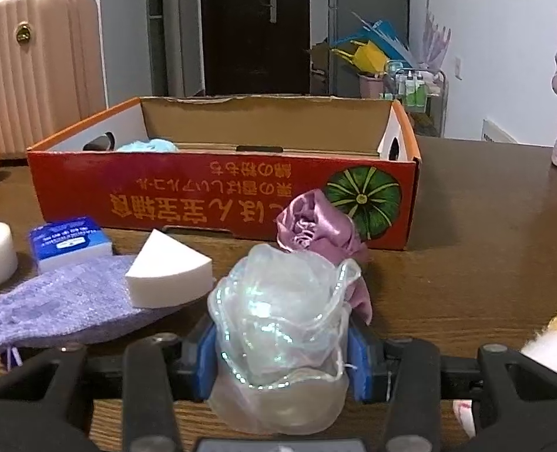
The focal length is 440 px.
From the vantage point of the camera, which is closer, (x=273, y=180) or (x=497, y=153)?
(x=273, y=180)

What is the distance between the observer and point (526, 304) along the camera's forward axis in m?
0.251

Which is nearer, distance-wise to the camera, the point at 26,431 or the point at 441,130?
the point at 26,431

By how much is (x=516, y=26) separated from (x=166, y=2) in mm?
3426

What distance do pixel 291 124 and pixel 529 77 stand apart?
89.7 cm

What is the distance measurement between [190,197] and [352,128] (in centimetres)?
25.0

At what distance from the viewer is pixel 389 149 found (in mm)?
434

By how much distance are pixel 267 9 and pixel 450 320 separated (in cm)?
469.1

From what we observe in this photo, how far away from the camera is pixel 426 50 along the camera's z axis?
2.191 m

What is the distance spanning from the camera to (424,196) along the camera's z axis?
0.407m

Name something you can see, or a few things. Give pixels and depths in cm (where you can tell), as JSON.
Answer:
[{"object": "mauve satin scrunchie", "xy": [319, 227], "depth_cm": 24.0}, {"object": "wide brown wooden table", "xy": [486, 203], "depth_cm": 39.0}, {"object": "open red cardboard box", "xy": [222, 197], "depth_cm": 31.9}, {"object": "iridescent translucent mesh scrunchie", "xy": [281, 314]}]

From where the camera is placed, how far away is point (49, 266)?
250 mm

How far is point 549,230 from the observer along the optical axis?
1.110 feet

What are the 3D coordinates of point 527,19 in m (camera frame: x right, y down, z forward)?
(0.697, -0.577, 0.981)

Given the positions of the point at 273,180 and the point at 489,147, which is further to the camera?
the point at 489,147

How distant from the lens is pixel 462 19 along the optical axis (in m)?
1.564

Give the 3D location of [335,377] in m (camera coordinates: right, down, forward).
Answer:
(0.015, 0.041, 0.112)

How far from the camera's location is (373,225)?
30.8 cm
